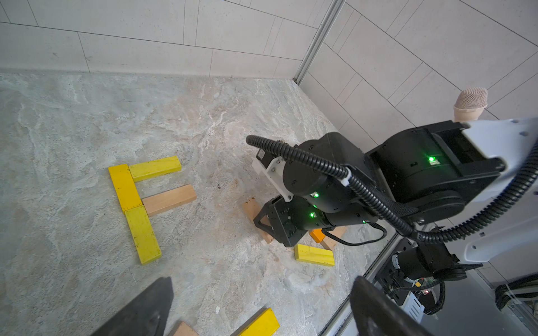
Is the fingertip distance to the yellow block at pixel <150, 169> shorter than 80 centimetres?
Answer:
yes
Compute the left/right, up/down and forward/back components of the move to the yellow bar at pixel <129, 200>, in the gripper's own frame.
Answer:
21.8 centimetres left, 8.5 centimetres down, 19.8 centimetres forward
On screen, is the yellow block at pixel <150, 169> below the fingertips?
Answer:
no
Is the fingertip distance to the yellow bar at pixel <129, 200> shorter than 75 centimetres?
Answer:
yes
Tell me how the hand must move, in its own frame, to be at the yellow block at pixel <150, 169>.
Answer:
20.9 centimetres left, 6.2 centimetres down, 25.8 centimetres forward
